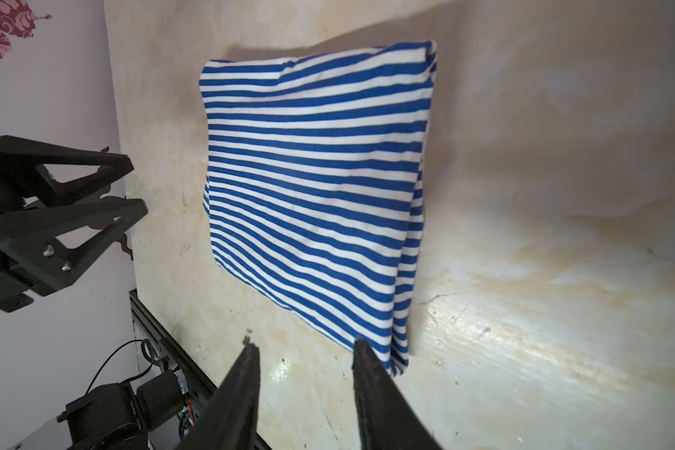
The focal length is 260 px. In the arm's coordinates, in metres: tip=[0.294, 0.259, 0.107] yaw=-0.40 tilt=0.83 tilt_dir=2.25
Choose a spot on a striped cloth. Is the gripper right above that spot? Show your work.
Striped cloth: pixel (316, 124)
Where the gripper would land: (381, 300)
Gap right in the image ≈ -0.052 m
Gap up in the image ≈ 0.092 m
Image right, in the arm's axes = (cos(yaw), sin(yaw)) = (cos(-0.40), sin(-0.40)) = (0.921, -0.389)
Image up, in the arm's axes = (-sin(yaw), cos(yaw)) = (0.389, 0.921)
Move = gap right × image right + gap up × image up = -0.052 × (0.921, -0.389) + 0.092 × (0.389, 0.921) = (-0.012, 0.105) m
Goal = tip + move = (0.294, 0.259) + (-0.012, 0.105) = (0.282, 0.364) m
Distance to move = √((-0.012)² + 0.105²) = 0.106 m
Lined up (within 0.02 m)? 0.106 ≥ 0.02, so no
